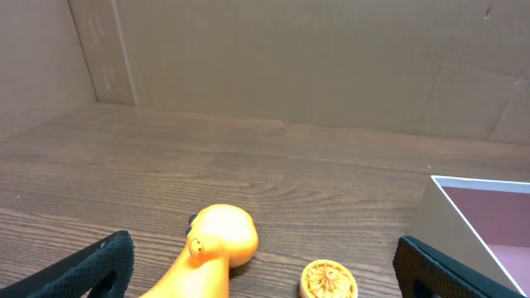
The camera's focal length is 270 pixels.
Up or down in image to aim the jaws at the yellow disc	down
hand lateral shift for the yellow disc (centimeters; count left as positive)	-5.6
tool tip to the orange toy at (221, 243) along axis (centimeters)	10.1
forward distance from the jaw tips along the approach axis to the yellow disc (centimeters)	10.0
required lateral move for the orange toy at (221, 243)	left
